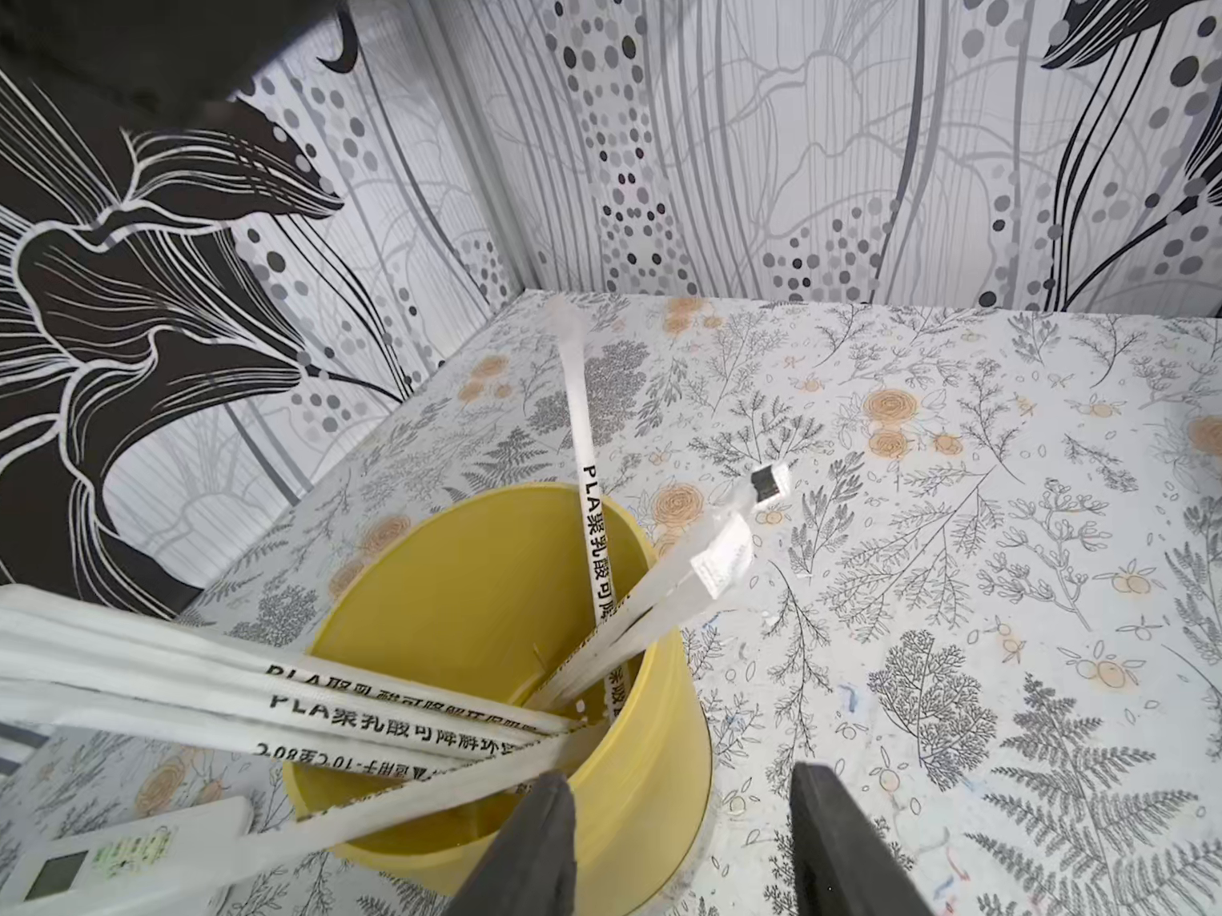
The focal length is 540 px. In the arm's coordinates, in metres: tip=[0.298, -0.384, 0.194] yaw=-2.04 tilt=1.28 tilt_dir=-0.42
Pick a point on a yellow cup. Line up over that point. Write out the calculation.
Yellow cup: at (467, 612)
Going straight down, the gripper lands: below the image
Error right in the image ≈ -0.098 m
Error up in the image ≈ 0.092 m
Image right, in the arm's axes = (cos(yaw), sin(yaw)) = (cos(-2.04), sin(-2.04)) = (-0.452, -0.892)
Image up, in the arm's axes = (-sin(yaw), cos(yaw)) = (0.892, -0.452)
Move = error right × image right + error up × image up = -0.098 × (-0.452, -0.892) + 0.092 × (0.892, -0.452) = (0.126, 0.046) m
New position = tip + move = (0.298, -0.384) + (0.126, 0.046) = (0.424, -0.338) m
Length of the move = √(0.126² + 0.046²) = 0.134 m
Lined up to begin with (within 0.02 m)? 0.134 ≥ 0.02, so no
